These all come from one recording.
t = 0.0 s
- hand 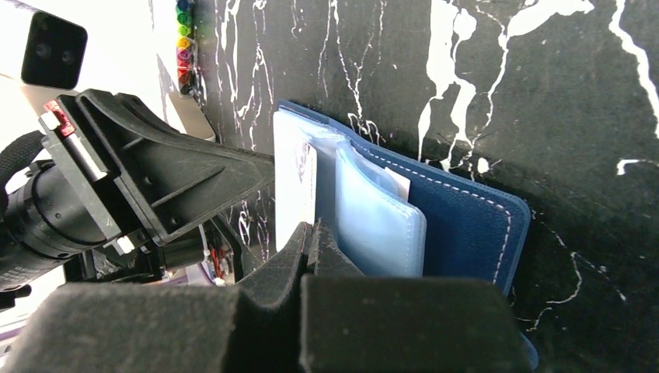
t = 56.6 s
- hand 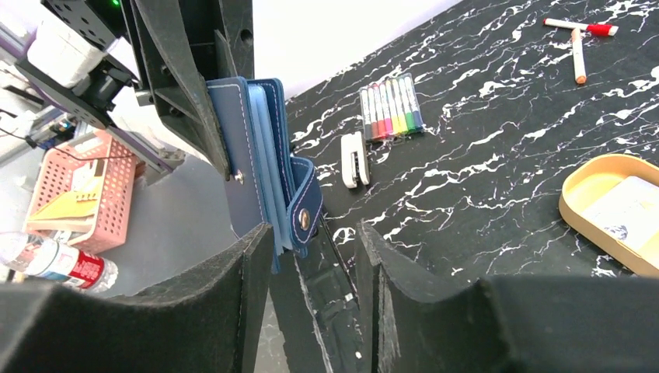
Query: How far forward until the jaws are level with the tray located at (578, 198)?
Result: 173 mm
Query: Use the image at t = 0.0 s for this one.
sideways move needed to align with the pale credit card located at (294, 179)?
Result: 9 mm to the left
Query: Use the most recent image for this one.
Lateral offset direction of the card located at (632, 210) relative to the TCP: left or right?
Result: Right
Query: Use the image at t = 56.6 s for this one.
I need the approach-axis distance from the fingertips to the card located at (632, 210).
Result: 137 mm
